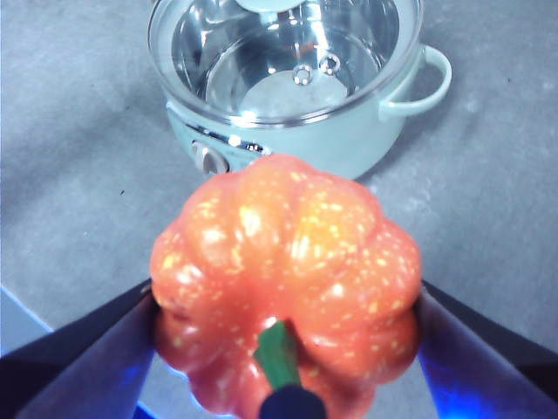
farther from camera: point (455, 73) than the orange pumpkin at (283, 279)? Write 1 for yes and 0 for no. 1
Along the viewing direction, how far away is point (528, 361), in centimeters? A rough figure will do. 8
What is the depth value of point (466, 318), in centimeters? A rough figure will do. 10
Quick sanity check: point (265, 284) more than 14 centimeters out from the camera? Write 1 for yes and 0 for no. 0
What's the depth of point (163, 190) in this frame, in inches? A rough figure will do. 18
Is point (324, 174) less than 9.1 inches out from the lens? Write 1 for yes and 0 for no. 1
